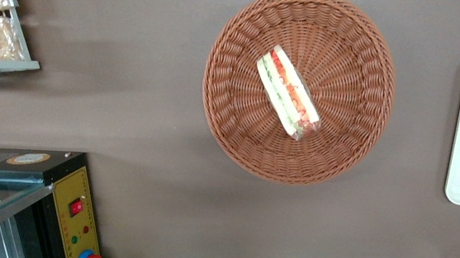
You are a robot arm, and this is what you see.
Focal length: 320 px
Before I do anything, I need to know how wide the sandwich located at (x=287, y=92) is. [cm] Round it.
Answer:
approx. 5 centimeters
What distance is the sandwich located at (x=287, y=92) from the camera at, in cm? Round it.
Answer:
approx. 46 centimeters
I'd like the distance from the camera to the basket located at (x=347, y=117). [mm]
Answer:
approx. 541 millimeters
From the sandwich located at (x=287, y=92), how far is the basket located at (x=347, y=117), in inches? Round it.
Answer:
approx. 5 inches
